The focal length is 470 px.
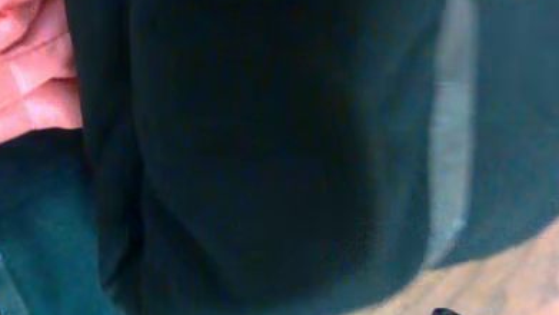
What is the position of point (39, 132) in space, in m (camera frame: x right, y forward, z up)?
(-0.065, 0.117, 0.007)

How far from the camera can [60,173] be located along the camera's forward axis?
0.12m

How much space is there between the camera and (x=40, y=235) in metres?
0.12

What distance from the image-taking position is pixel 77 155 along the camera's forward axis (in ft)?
0.40

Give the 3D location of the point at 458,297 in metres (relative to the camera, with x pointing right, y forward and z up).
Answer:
(0.078, 0.216, -0.062)

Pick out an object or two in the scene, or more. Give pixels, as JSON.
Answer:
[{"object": "dark garment", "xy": [260, 106]}]

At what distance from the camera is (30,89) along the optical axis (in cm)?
10.6

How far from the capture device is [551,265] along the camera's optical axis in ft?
0.77

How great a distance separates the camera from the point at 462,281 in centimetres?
21.6

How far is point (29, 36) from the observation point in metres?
0.10

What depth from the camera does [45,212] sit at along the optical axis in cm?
11.9
